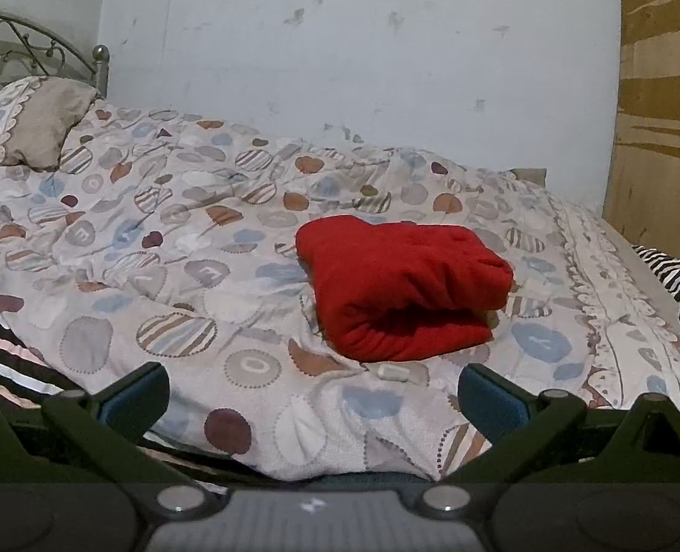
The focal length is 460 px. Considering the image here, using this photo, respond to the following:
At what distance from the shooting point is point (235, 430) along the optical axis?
339 mm

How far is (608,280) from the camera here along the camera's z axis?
0.622 meters

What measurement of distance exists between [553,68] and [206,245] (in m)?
1.574

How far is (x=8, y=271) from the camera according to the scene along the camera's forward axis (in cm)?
49.6

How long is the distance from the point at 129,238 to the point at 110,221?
7.0 cm

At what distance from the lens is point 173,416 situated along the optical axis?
1.167 feet

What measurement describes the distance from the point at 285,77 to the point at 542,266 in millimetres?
1369

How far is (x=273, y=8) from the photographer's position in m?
1.586

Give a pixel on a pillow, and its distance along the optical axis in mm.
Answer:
(21, 127), 772 mm

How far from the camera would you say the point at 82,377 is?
37.8 centimetres

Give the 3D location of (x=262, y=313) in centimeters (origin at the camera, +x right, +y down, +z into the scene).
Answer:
(-8.0, 3.8, 46.0)

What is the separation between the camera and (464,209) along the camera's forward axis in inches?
32.84

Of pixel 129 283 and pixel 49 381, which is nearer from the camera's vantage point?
pixel 49 381

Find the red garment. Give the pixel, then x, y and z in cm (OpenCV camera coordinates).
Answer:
[399,285], at (4.9, 0.8, 37.4)

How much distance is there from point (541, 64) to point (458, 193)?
41.94 inches

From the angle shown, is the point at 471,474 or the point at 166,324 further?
the point at 166,324

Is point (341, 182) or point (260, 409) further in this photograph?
point (341, 182)

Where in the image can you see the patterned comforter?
(137,261)

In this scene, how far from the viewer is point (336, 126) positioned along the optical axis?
171.7cm

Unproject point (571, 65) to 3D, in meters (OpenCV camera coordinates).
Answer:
(0.942, -0.827, 1.499)
